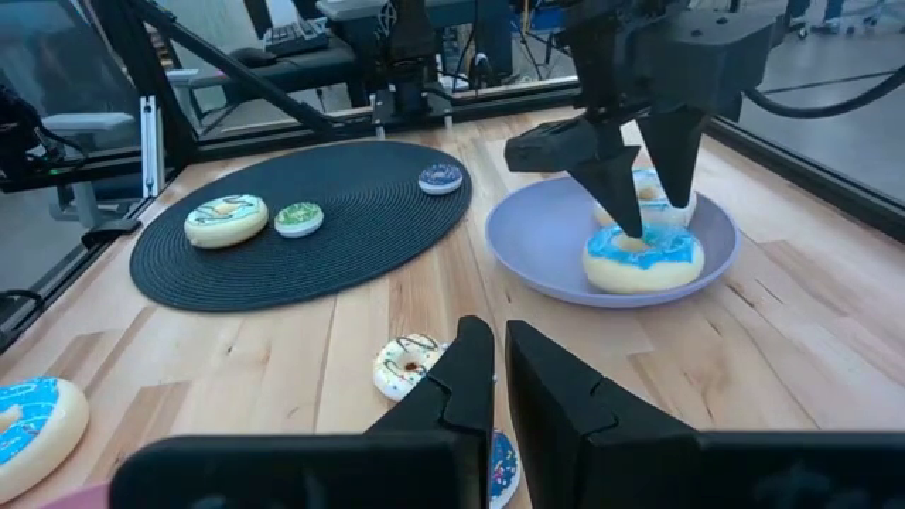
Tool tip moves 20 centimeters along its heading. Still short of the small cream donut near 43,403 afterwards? no
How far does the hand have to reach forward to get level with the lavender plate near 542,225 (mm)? 311 millimeters
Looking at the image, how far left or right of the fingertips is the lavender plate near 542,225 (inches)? right 2.7 inches
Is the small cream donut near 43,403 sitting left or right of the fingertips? left
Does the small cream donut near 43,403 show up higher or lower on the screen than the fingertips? lower
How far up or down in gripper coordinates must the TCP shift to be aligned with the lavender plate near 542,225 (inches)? down 2.5 inches
